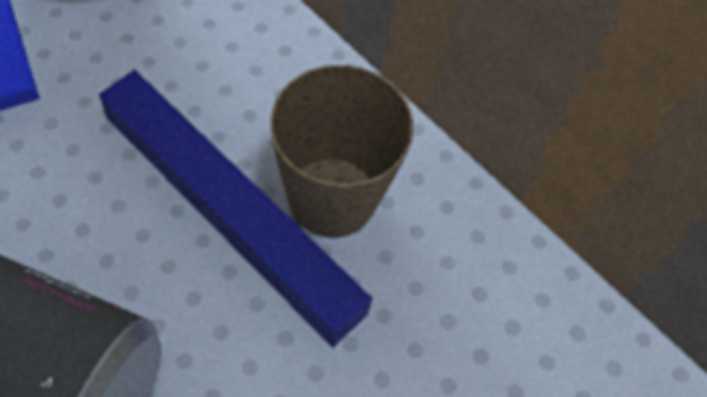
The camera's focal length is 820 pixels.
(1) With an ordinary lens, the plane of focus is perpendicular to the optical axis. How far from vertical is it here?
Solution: around 62 deg
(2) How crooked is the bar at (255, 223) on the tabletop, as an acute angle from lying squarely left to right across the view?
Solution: around 44 deg
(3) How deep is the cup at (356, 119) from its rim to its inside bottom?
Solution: around 5.5 centimeters
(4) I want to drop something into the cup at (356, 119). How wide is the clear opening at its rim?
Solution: around 4.7 centimeters
